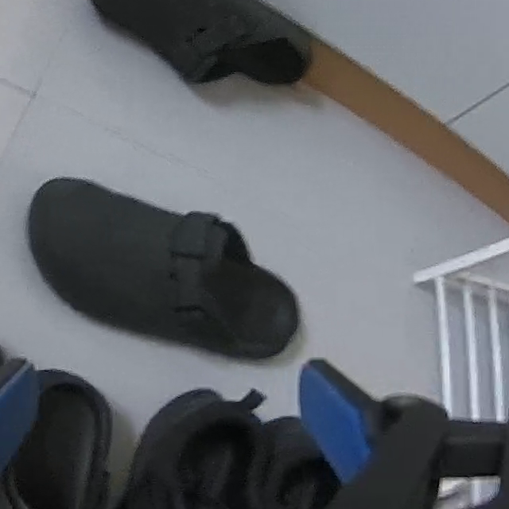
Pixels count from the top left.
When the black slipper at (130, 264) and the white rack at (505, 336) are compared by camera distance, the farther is the white rack.
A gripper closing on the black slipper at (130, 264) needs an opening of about 11 centimeters.
